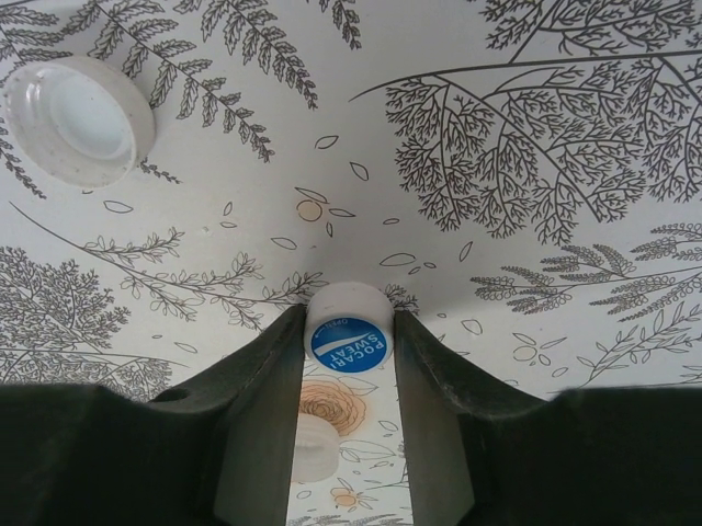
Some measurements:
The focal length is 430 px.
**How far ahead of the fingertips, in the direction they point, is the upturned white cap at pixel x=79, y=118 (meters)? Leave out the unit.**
0.018

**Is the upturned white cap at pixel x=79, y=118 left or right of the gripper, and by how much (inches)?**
left: 2.7

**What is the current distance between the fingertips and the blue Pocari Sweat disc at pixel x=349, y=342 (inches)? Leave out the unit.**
0.6

